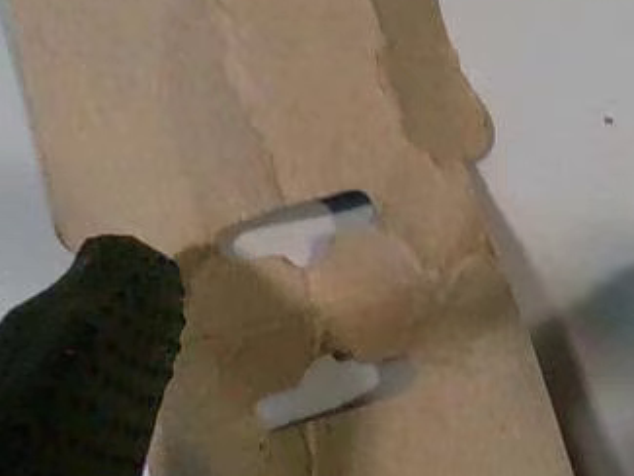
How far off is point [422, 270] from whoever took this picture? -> 0.095 meters
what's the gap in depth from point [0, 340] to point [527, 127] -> 0.033 meters
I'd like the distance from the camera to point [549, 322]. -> 0.104 meters
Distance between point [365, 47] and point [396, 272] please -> 0.028 meters
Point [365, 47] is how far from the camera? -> 0.097 meters
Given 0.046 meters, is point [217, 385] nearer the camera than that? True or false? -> false
